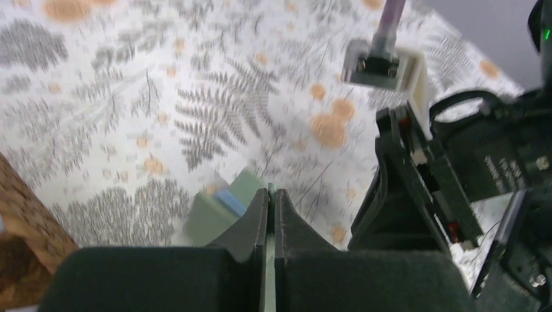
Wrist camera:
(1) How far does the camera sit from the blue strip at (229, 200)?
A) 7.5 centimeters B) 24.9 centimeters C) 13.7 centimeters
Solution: B
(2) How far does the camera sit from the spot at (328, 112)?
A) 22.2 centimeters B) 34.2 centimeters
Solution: B
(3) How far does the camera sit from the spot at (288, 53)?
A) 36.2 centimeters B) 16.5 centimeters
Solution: A
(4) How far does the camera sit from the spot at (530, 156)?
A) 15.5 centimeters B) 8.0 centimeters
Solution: A
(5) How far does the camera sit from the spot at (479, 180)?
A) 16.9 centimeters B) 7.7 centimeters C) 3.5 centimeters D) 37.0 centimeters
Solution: A
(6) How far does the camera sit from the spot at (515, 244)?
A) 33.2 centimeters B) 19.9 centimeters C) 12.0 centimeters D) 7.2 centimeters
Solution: A
